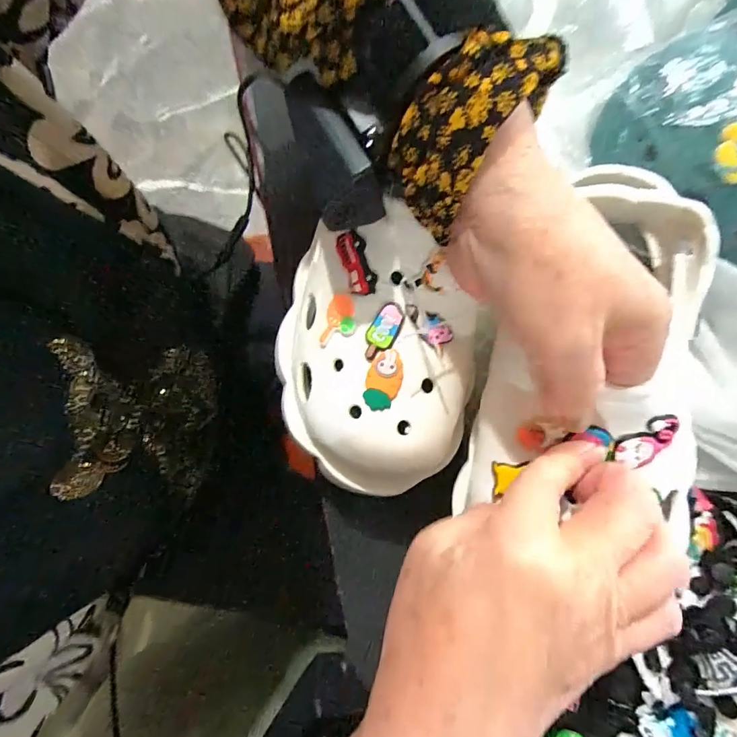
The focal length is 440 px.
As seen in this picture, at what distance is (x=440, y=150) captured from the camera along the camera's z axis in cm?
16.0

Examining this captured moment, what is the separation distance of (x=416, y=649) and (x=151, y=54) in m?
1.676

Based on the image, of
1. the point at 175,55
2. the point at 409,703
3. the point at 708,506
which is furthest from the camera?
the point at 175,55

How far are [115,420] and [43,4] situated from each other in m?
0.188

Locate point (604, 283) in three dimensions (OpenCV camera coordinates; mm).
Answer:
(82, -30, 151)

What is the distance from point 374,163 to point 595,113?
166mm

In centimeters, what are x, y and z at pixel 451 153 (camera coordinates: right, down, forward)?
(3.0, -7.7, 15.8)

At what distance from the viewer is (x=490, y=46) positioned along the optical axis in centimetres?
15.3

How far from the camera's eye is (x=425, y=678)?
0.146 meters

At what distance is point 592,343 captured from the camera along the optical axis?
0.509 feet

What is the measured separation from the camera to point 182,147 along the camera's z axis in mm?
1324

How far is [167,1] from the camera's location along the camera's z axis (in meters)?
1.240

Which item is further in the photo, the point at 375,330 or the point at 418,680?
the point at 375,330

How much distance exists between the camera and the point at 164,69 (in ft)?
4.261

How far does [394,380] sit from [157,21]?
63.24 inches

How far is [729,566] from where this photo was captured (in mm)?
269

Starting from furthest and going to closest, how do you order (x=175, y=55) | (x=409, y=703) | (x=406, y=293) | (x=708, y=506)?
1. (x=175, y=55)
2. (x=708, y=506)
3. (x=406, y=293)
4. (x=409, y=703)

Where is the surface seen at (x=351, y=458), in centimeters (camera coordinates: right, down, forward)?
(-0.9, 4.7, 23.2)

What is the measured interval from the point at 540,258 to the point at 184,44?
5.099ft

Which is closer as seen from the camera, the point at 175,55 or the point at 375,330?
the point at 375,330

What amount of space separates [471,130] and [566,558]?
152 mm

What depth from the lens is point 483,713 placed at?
14.1 cm

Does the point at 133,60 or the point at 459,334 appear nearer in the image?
the point at 459,334
